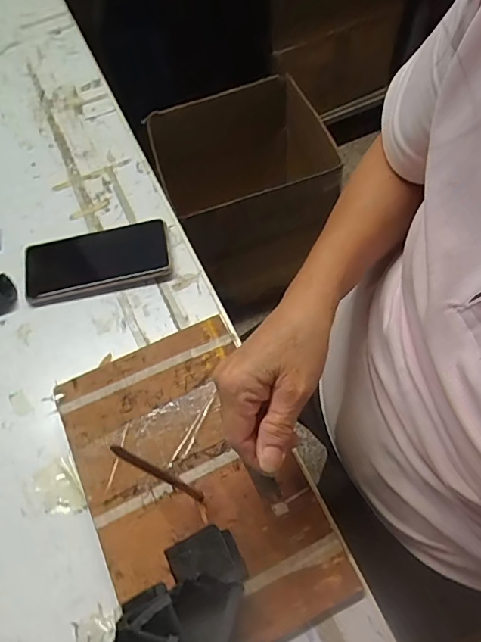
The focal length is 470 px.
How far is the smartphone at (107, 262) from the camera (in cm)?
52.7
